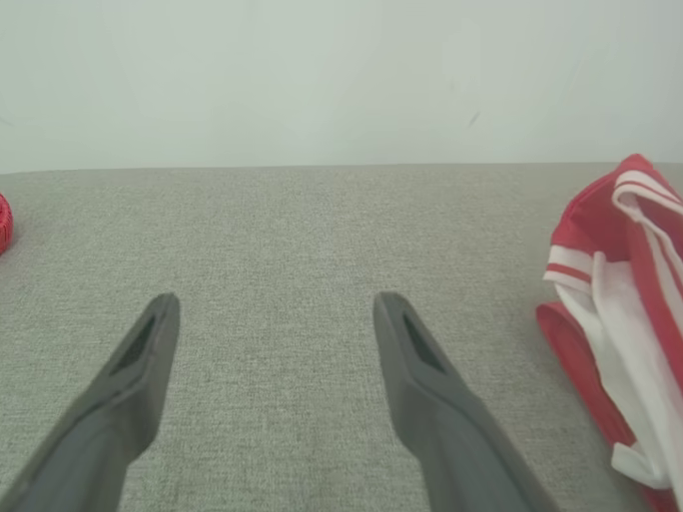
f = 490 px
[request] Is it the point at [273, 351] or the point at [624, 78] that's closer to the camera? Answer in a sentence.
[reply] Of the point at [273, 351] and the point at [624, 78], the shallower in depth is the point at [273, 351].
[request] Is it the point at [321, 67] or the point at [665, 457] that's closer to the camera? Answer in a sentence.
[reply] Of the point at [321, 67] and the point at [665, 457], the shallower in depth is the point at [665, 457].
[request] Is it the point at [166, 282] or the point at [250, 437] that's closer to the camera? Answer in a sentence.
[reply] Of the point at [166, 282] and the point at [250, 437], the shallower in depth is the point at [250, 437].
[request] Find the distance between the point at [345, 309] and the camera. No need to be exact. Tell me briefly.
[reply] From the lens, the point at [345, 309] is about 259mm away.
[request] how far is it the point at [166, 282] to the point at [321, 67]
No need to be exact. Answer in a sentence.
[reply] Measured in 3D, the distance from the point at [166, 282] to the point at [321, 67] is 403mm.
